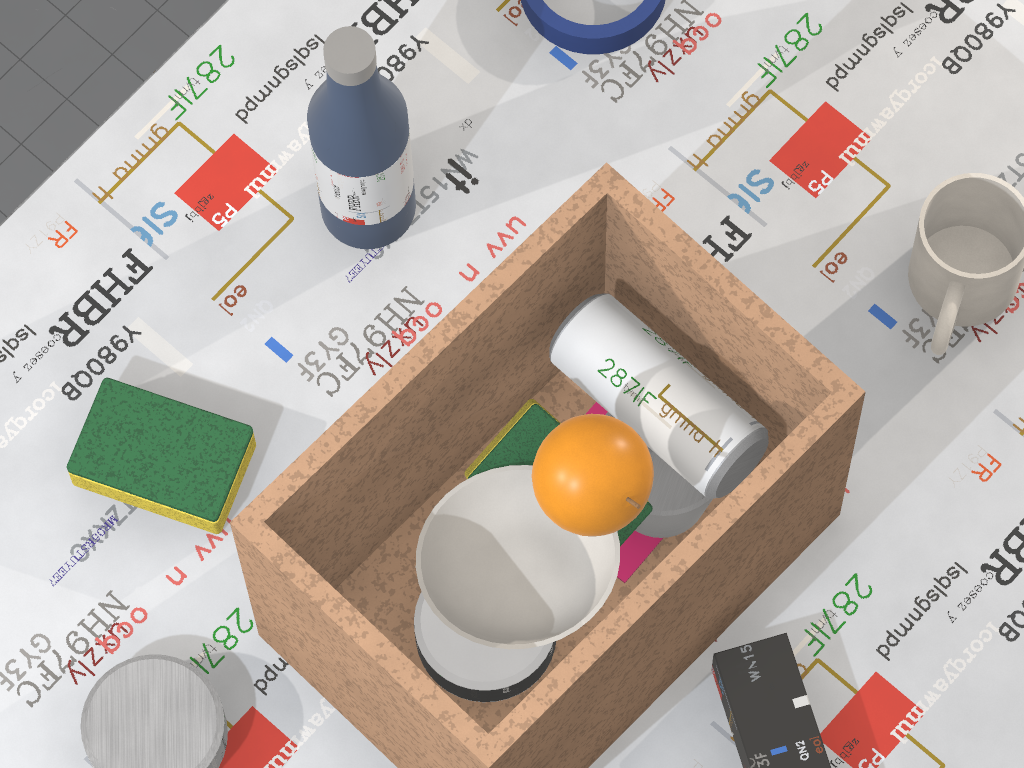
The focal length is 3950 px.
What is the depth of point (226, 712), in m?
2.371
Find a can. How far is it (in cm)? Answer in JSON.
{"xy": [658, 395], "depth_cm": 228.8}
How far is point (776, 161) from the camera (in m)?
2.489
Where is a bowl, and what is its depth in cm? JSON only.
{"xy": [510, 564], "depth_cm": 226.7}
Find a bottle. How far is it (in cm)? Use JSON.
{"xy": [361, 145], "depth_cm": 233.2}
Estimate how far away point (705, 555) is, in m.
2.178
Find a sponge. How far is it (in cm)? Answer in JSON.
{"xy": [161, 455], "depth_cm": 239.4}
